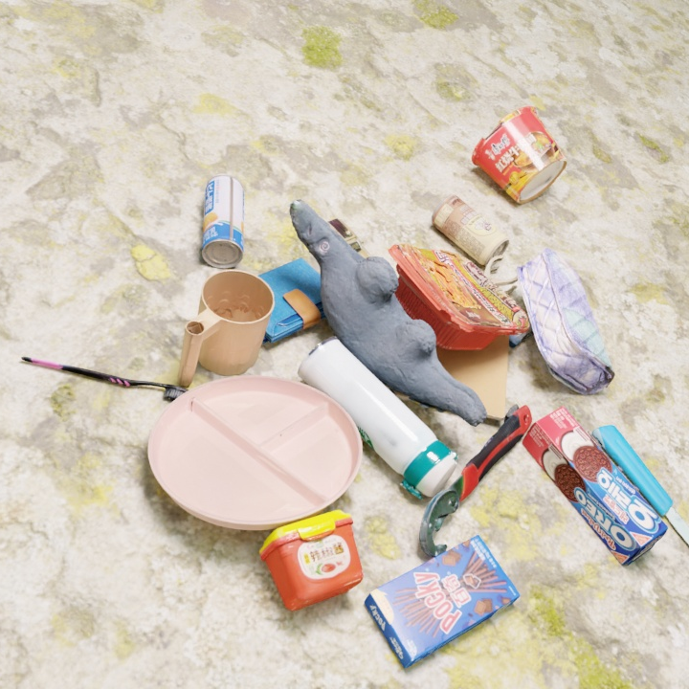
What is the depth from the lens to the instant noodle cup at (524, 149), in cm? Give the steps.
Edge pixels: (495, 128), (551, 185)
Actual size across the line of sight ≈ 13.3 cm
Apparent size = √((551 − 495)² + (185 − 128)²) = 80 px
Focal length ≈ 880 px
Depth = focal length × actual size ÷ apparent size = 880 × 13.3 ÷ 80 = 146.3 cm
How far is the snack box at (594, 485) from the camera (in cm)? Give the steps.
Edge pixels: (539, 419), (648, 549)
Actual size across the line of sight ≈ 21.5 cm
Apparent size = √((648 − 539)² + (549 − 419)²) = 170 px
Depth = focal length × actual size ÷ apparent size = 880 × 21.5 ÷ 170 = 111.3 cm
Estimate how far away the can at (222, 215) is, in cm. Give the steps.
Edge pixels: (223, 174), (221, 268)
Actual size across the line of sight ≈ 12.8 cm
Apparent size = √((223 − 221)² + (268 − 174)²) = 94 px
Depth = focal length × actual size ÷ apparent size = 880 × 12.8 ÷ 94 = 119.8 cm
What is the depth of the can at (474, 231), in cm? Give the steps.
Edge pixels: (439, 205), (501, 255)
Actual size across the line of sight ≈ 12.1 cm
Apparent size = √((501 − 439)² + (255 − 205)²) = 80 px
Depth = focal length × actual size ÷ apparent size = 880 × 12.1 ÷ 80 = 133.1 cm
